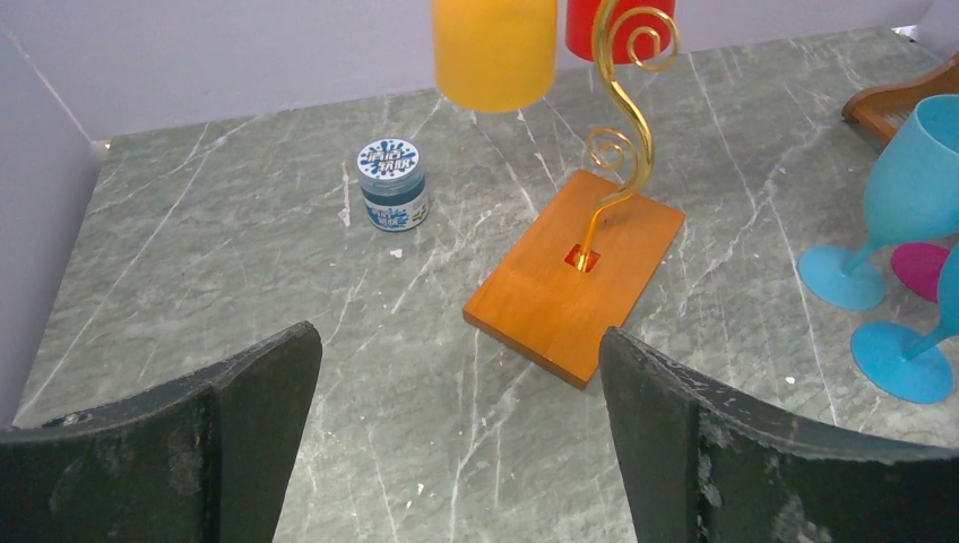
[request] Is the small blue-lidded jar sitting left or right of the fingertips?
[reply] left
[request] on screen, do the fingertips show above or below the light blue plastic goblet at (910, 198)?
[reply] In the frame, the fingertips are below the light blue plastic goblet at (910, 198).
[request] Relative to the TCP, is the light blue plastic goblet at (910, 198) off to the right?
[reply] yep
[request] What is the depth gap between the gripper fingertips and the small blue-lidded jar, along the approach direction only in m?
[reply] Approximately 0.291m.
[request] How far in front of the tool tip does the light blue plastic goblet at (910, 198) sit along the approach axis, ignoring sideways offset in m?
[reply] Still 0.184m.
